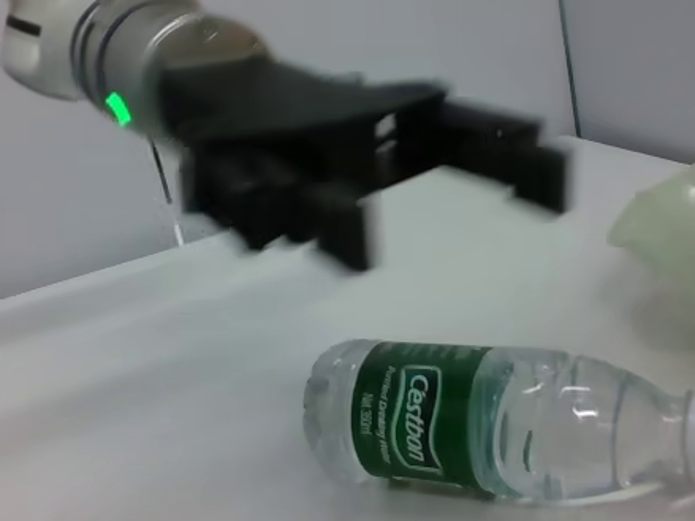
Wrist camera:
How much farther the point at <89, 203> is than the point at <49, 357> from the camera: 6.7 inches.
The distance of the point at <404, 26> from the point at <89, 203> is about 12.7 inches.
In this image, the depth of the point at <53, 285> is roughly 32.3 inches.
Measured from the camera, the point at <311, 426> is 16.8 inches away.
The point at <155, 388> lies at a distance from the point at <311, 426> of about 7.1 inches.
